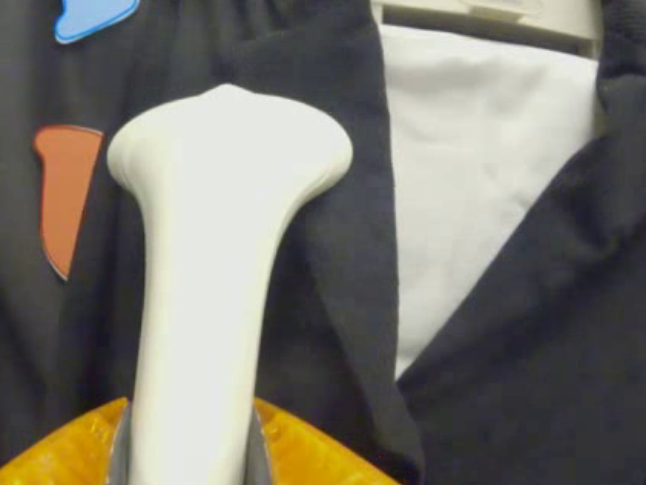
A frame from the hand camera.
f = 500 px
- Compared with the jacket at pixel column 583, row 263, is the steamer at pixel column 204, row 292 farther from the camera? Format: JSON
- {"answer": false}
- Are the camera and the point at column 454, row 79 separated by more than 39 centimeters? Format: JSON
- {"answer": false}
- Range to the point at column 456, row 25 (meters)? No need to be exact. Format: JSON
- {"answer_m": 0.23}
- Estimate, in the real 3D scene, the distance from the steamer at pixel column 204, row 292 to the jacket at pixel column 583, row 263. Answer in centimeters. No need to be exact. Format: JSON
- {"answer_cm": 16}
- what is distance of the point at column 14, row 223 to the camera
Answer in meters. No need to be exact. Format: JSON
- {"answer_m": 0.69}
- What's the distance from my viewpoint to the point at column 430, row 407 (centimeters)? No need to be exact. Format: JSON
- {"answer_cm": 22}
